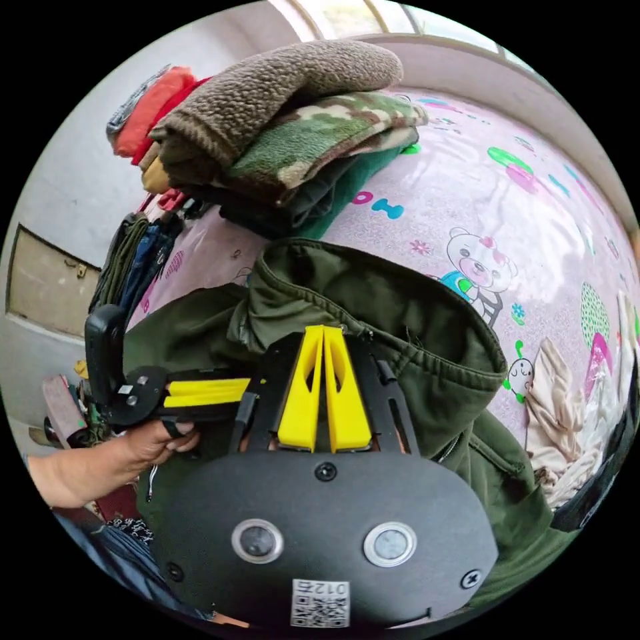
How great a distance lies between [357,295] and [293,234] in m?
0.139

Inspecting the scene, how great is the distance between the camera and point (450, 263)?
0.233m

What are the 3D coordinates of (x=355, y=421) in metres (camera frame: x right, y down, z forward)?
(0.012, 0.036, 0.064)

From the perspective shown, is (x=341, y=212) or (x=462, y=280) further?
(x=341, y=212)

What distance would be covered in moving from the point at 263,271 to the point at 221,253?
0.941ft

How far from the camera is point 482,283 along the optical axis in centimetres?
21.0

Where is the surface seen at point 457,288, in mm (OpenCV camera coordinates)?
(192, -52, 220)

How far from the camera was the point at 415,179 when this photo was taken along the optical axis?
0.948 feet

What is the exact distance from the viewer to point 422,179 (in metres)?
0.284

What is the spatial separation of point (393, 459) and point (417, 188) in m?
0.426

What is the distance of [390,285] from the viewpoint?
0.196m

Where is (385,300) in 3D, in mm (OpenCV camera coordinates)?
(70, -28, 198)

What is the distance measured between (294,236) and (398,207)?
19.9cm

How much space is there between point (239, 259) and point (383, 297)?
313mm

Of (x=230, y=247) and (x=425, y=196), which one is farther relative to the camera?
(x=230, y=247)

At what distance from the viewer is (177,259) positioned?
0.473 metres

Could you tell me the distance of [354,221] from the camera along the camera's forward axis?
0.301 m

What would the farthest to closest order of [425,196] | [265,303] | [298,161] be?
[425,196] > [265,303] > [298,161]

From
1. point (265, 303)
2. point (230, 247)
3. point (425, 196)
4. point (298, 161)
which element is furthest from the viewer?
point (230, 247)

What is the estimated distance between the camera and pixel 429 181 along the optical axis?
0.278 m

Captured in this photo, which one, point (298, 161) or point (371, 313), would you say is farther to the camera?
point (371, 313)

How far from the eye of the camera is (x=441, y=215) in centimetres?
25.5

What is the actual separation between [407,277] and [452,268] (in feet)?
0.389
